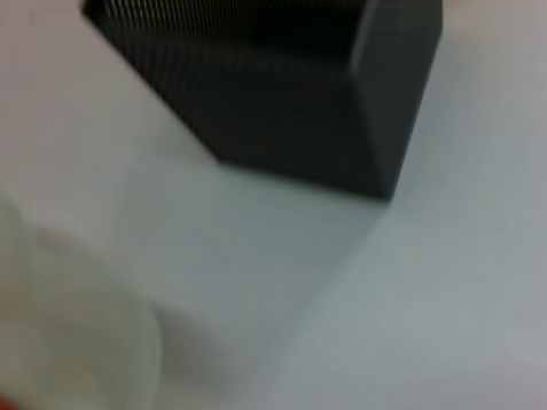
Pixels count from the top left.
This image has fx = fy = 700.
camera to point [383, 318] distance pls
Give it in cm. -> Approx. 24.3 cm
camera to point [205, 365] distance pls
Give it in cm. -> Approx. 25.4 cm
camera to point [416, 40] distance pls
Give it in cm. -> Approx. 22.3 cm
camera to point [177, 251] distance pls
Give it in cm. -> Approx. 26.9 cm
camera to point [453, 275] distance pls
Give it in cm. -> Approx. 24.2 cm
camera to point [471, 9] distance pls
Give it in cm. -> Approx. 26.6 cm
